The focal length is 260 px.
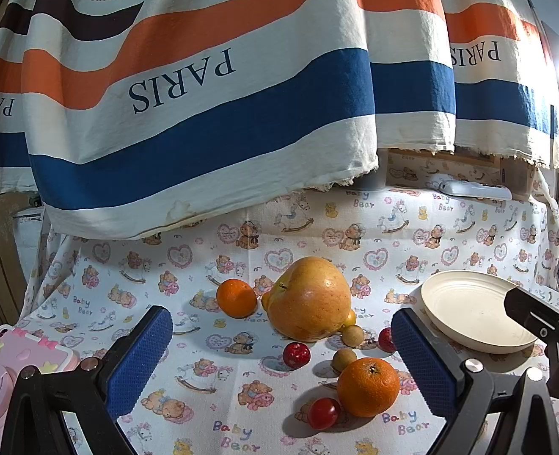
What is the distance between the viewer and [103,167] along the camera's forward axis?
9.62 inches

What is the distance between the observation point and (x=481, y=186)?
1.024ft

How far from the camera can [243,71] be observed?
0.763ft

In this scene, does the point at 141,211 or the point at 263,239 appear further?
the point at 263,239

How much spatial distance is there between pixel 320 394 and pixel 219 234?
0.224 m

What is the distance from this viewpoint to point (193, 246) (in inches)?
12.97

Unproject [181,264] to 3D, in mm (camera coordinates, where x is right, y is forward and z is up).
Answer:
(-133, 332, -50)

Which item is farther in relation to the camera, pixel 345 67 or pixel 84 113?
pixel 84 113

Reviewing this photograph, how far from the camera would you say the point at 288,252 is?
13.16 inches

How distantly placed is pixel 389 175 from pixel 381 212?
0.426 feet

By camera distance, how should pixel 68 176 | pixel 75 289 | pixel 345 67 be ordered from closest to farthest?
pixel 345 67 < pixel 68 176 < pixel 75 289

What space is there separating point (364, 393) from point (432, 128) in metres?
0.276

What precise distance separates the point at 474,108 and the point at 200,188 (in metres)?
0.432

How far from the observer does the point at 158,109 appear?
0.245 meters

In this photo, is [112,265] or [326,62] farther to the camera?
[112,265]

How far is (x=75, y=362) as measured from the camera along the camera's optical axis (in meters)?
0.193

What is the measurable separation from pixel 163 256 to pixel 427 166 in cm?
48.1

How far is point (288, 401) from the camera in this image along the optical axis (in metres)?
0.182

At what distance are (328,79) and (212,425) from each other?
29.6 cm

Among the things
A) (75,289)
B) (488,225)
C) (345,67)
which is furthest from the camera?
(488,225)

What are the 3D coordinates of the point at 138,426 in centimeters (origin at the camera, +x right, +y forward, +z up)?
(-11.3, 13.9, -15.8)

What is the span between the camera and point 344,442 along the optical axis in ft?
0.454

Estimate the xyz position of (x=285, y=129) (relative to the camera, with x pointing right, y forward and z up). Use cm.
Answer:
(0.6, 23.4, 9.3)
